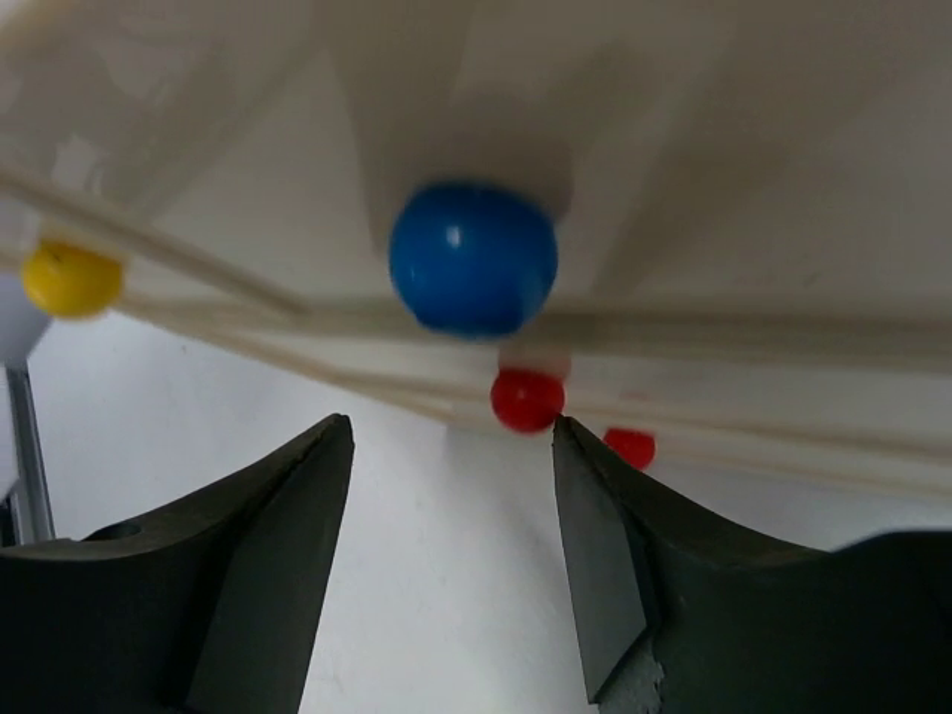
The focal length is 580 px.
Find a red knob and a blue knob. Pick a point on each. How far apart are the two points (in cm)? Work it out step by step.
Red knob: pixel (527, 397), depth ≈ 14.4 cm
Blue knob: pixel (473, 252), depth ≈ 6.3 cm
Difference across the image ≈ 2.4 cm
Depth difference = 14.4 - 6.3 = 8.1 cm
Straight-line distance = √(difference across the image² + depth difference²) = √(2.4² + 8.1²) = 8.4 cm
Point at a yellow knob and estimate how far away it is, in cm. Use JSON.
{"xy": [70, 281], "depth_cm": 12.2}
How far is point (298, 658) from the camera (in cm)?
10.7
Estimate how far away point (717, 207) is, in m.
0.061
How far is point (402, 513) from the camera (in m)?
0.310
